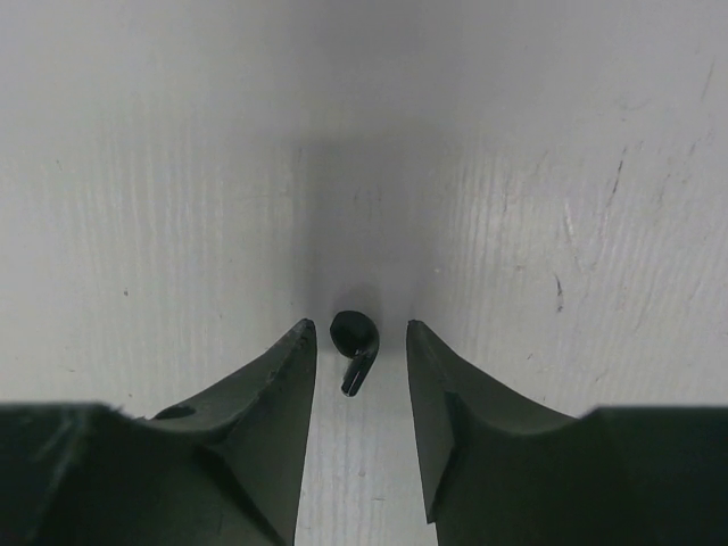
Can you tell how far the spot at column 99, row 190 is from the camera? A rough figure will do. Reply in plain English. -> Depth: 146 mm.
Along the optical axis, what's the offset from the spot at column 107, row 415 to the spot at column 350, row 295? A rough figure will do. Reply in plain English. -> Close to 119 mm.
Along the viewing direction, how far away is the spot at column 367, row 405? A rough figure will do. Reply in plain English. -> I'd say 167 mm.
For the log: distance between the spot at column 99, row 190 and the spot at column 350, row 295? A rough figure will do. Reply in plain English. -> It's about 91 mm.
